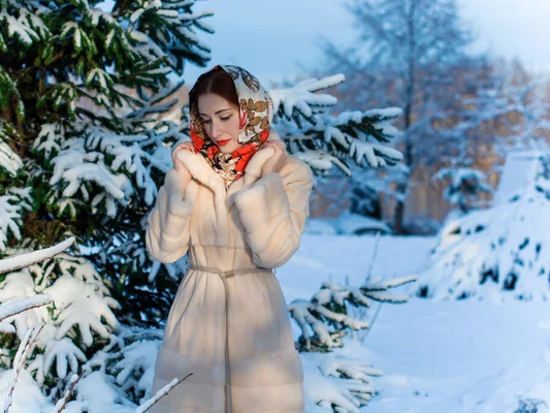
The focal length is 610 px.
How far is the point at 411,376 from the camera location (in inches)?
184

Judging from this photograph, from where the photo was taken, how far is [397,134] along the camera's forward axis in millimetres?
3615

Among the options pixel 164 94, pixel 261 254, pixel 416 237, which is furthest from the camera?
pixel 416 237

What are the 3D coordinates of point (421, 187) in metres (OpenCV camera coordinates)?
(7.64, -1.00, 32.17)

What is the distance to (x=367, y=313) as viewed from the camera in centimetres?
653

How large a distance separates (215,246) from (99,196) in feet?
4.02

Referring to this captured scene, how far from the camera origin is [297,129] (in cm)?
403

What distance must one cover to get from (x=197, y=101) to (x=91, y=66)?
141 centimetres

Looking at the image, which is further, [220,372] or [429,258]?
[429,258]

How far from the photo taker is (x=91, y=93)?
395 cm

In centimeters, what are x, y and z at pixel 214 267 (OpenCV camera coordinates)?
(-23, 23, 234)

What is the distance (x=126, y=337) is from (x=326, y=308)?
3.92ft

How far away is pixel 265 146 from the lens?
2.31m

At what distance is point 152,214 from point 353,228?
15804 millimetres

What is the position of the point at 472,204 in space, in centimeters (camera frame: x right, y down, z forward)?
(637, -5, 1998)

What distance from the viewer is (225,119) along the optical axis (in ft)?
7.46

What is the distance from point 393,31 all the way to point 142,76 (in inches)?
653

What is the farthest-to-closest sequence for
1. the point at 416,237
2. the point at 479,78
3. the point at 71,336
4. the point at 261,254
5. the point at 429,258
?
the point at 479,78 → the point at 416,237 → the point at 429,258 → the point at 71,336 → the point at 261,254

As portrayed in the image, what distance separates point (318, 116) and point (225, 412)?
219 cm

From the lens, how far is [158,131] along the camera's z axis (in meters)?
3.96

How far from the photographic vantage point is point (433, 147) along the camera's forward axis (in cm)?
1994

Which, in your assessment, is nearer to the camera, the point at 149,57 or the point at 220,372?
the point at 220,372
